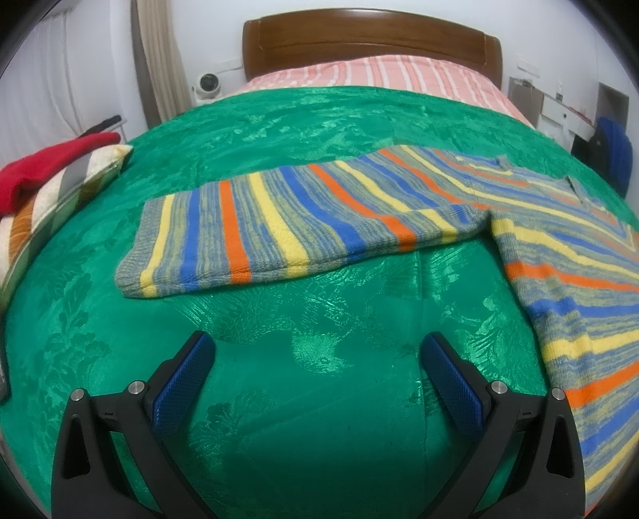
[request] Please report the distance between the lens and pixel 279,414.
[reply] 8.0 centimeters
[request] Does the gap between the lens and pixel 419,378 exceed 4 centimeters? Write 1 for yes and 0 for no.
[reply] 1
[request] Estimate how far from the lens pixel 269,352 is.
[reply] 9.9 centimeters
[request] Which is closer to the camera if you compare pixel 440,349 and pixel 157,200?
[reply] Pixel 440,349
[request] Find the distance between pixel 173,229 and the camera.
[reply] 14.9 centimeters
[request] Work out how far pixel 230,238 is from the camera's viewpoint.
[reply] 13.9 centimeters
